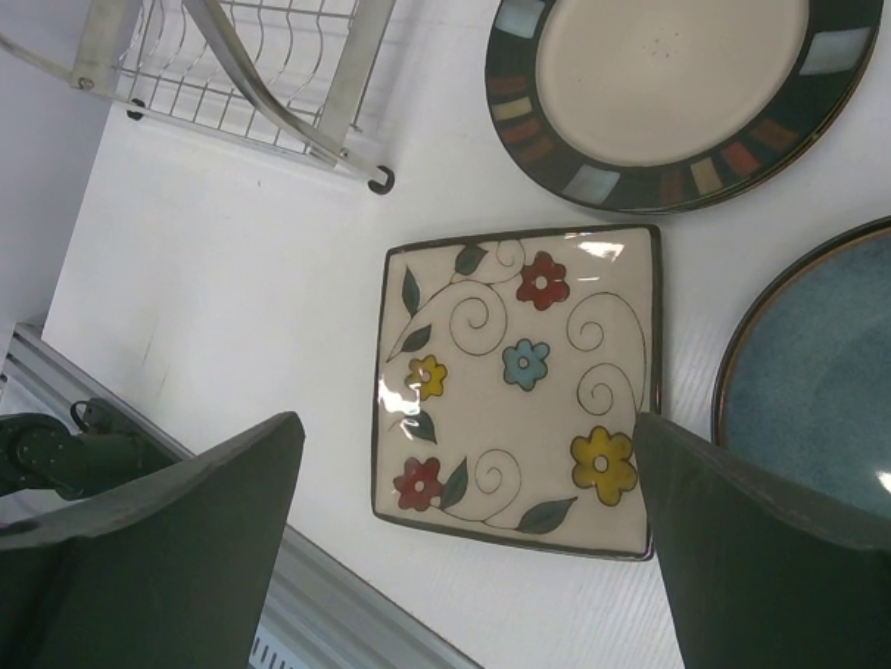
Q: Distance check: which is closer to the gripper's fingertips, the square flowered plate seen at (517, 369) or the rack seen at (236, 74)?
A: the square flowered plate
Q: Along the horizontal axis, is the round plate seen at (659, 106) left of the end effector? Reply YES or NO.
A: NO
